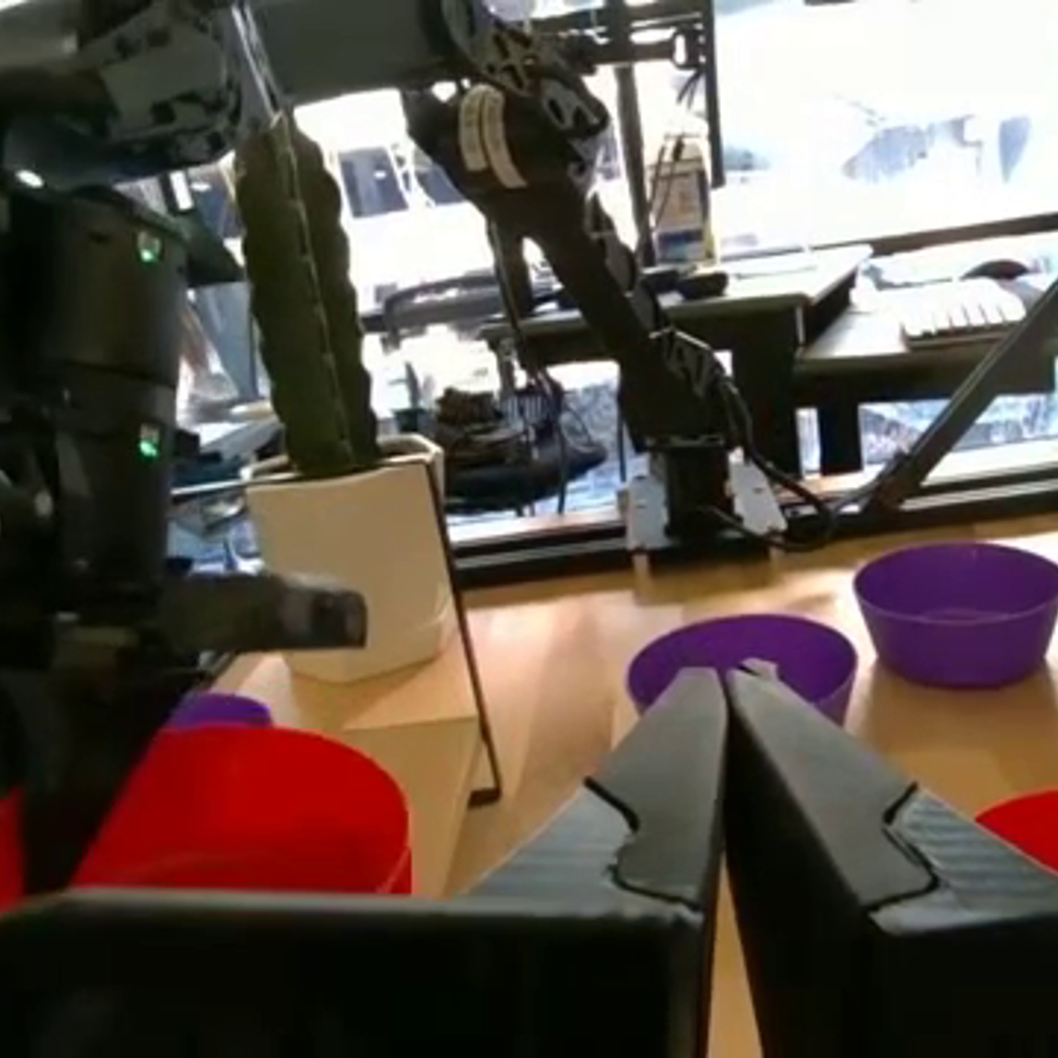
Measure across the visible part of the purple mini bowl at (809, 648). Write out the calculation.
Real span ≈ 11.8 cm
Edges: (637, 658), (857, 671)
Span in the image = sqrt((857 - 637)^2 + (671 - 658)^2) = 220 px
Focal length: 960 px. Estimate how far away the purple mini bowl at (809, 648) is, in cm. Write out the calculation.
Depth = focal length * real span / span in the image = 960 * 11.8 / 220 = 51.5 cm
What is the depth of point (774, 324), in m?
1.136
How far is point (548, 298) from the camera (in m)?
1.317
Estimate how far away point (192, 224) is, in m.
0.304
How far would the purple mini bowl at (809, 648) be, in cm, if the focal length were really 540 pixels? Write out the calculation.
Depth = focal length * real span / span in the image = 540 * 11.8 / 220 = 29.0 cm
